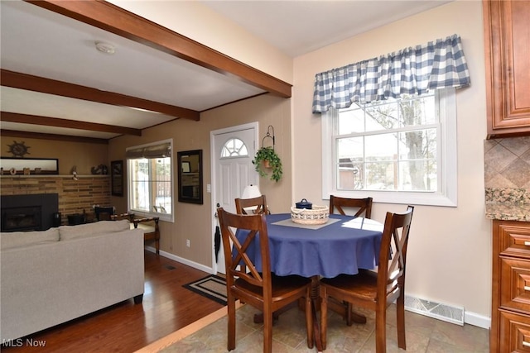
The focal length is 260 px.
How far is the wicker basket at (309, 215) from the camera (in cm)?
195.9
